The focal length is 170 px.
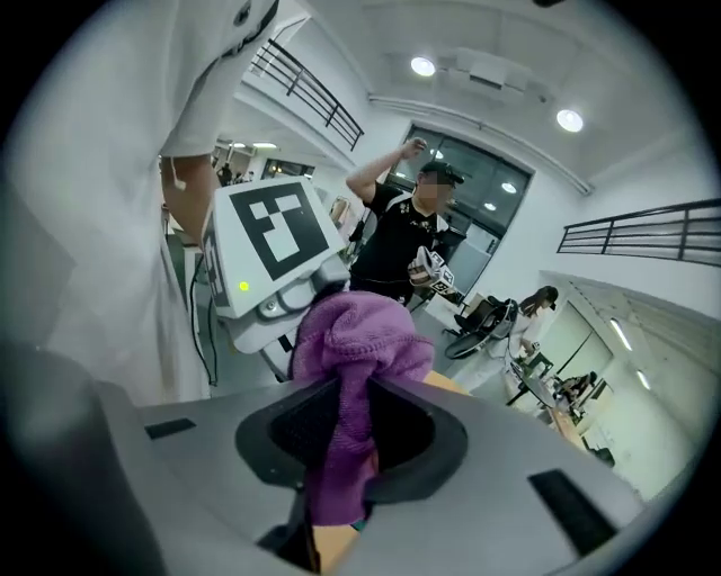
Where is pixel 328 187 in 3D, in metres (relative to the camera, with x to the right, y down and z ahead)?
(-0.751, -2.810, 4.149)

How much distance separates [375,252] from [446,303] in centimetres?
327.3

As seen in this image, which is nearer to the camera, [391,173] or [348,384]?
[348,384]

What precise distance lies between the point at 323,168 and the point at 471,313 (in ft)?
16.78

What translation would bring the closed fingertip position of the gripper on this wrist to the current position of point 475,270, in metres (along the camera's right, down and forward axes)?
(2.907, -0.546, 3.494)

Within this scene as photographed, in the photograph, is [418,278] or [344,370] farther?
[418,278]

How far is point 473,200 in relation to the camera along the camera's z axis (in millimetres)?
3316

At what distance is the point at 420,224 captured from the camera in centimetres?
76.4

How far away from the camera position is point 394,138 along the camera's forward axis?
3465 mm

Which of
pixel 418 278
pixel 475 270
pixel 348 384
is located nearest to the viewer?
pixel 348 384

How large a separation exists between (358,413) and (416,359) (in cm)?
5.0

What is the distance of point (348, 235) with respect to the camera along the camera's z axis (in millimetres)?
4309

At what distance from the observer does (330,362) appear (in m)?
0.10

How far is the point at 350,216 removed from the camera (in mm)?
4160

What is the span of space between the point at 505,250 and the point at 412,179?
2.87 meters

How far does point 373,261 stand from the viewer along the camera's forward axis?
0.86m

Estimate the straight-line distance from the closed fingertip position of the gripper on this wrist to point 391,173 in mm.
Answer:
5200

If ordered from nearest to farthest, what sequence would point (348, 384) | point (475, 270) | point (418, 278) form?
point (348, 384) → point (418, 278) → point (475, 270)

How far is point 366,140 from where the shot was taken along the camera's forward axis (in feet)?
12.23

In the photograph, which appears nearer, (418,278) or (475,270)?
(418,278)

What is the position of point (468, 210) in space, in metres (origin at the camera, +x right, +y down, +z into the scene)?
(2.690, -1.926, 3.430)

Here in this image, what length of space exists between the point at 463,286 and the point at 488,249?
3.567 feet

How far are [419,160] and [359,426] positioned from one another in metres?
5.29

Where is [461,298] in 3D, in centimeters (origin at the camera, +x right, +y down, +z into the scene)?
(252.7, 18.9, 370.0)

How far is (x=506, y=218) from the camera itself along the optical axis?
3044mm
